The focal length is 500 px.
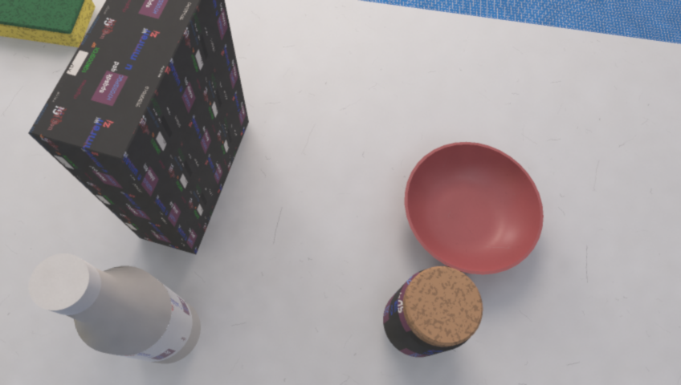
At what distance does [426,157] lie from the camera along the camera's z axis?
521mm

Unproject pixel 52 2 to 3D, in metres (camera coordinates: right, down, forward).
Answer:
(-0.325, -0.214, 0.568)

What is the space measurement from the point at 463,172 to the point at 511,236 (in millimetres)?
85

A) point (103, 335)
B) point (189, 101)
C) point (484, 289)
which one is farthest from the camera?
point (484, 289)

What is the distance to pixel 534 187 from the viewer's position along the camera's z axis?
20.34 inches

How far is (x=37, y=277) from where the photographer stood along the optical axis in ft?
0.860

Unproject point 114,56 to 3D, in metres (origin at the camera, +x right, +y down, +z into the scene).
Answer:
(-0.145, -0.087, 0.322)

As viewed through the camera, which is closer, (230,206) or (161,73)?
(161,73)

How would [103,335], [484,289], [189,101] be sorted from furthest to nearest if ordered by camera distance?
[484,289] > [189,101] > [103,335]

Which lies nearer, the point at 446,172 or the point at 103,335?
the point at 103,335

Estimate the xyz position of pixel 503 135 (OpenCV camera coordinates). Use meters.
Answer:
(0.188, -0.066, 0.581)

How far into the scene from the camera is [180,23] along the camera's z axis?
0.335m

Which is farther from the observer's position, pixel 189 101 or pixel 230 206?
pixel 230 206

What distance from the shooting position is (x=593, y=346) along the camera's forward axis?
0.499 meters

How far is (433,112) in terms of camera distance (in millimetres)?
586

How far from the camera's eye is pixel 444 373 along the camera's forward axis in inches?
18.90

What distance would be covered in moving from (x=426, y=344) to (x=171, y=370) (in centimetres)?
23.7

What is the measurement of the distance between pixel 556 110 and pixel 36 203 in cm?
58.3

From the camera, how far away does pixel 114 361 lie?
1.521ft

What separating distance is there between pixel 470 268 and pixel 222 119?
27.7cm

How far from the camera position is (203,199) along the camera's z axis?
47.7 cm

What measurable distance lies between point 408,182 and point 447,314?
6.19 inches

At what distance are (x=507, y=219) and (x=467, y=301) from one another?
0.167m
